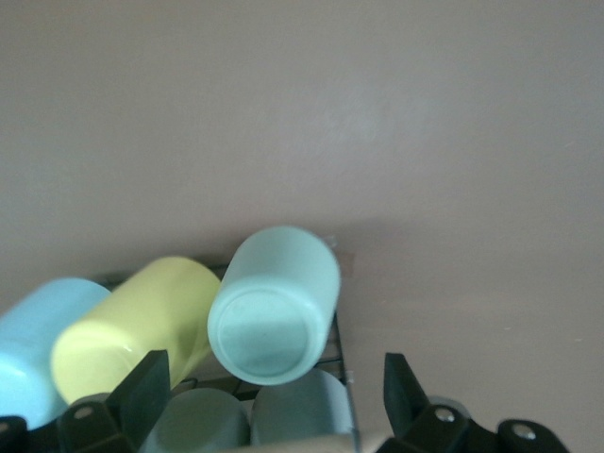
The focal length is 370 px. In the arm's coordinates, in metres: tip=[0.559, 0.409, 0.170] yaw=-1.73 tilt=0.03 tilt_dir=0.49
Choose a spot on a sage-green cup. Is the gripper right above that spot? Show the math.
Sage-green cup: at (273, 304)
Spot straight below the gripper: (282, 349)
Gap right in the picture ≈ -0.003 m
Gap up in the picture ≈ 0.022 m
Picture right, in the arm's axes = (cos(yaw), sin(yaw)) = (cos(-1.73), sin(-1.73)) = (-0.159, -0.987)
Picture up, in the arm's axes = (-sin(yaw), cos(yaw)) = (0.987, -0.159)
Move = gap right × picture right + gap up × picture up = -0.003 × (-0.159, -0.987) + 0.022 × (0.987, -0.159) = (0.022, -0.001) m
Target = tip + move = (0.559, 0.409) + (0.022, -0.001) = (0.581, 0.408) m
Length of the move = √(0.022² + (-0.001)²) = 0.022 m
Lined up (within 0.02 m)? 0.022 ≥ 0.02, so no
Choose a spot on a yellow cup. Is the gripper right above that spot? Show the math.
Yellow cup: at (133, 327)
Spot straight below the gripper: (282, 349)
Gap right in the picture ≈ -0.077 m
Gap up in the picture ≈ 0.008 m
Picture right, in the arm's axes = (cos(yaw), sin(yaw)) = (cos(-1.73), sin(-1.73)) = (-0.159, -0.987)
Picture up, in the arm's axes = (-sin(yaw), cos(yaw)) = (0.987, -0.159)
Move = gap right × picture right + gap up × picture up = -0.077 × (-0.159, -0.987) + 0.008 × (0.987, -0.159) = (0.020, 0.075) m
Target = tip + move = (0.559, 0.409) + (0.020, 0.075) = (0.579, 0.484) m
Length of the move = √(0.020² + 0.075²) = 0.078 m
Lined up (within 0.02 m)? 0.078 ≥ 0.02, so no
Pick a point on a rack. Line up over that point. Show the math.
Rack: at (336, 342)
Spot straight below the gripper: (282, 349)
Gap right in the picture ≈ 0.039 m
Gap up in the picture ≈ -0.065 m
Picture right, in the arm's axes = (cos(yaw), sin(yaw)) = (cos(-1.73), sin(-1.73)) = (-0.159, -0.987)
Picture up, in the arm's axes = (-sin(yaw), cos(yaw)) = (0.987, -0.159)
Move = gap right × picture right + gap up × picture up = 0.039 × (-0.159, -0.987) + (-0.065) × (0.987, -0.159) = (-0.070, -0.028) m
Target = tip + move = (0.559, 0.409) + (-0.070, -0.028) = (0.489, 0.381) m
Length of the move = √((-0.070)² + (-0.028)²) = 0.075 m
Lined up before the move (within 0.02 m)? 0.075 ≥ 0.02, so no
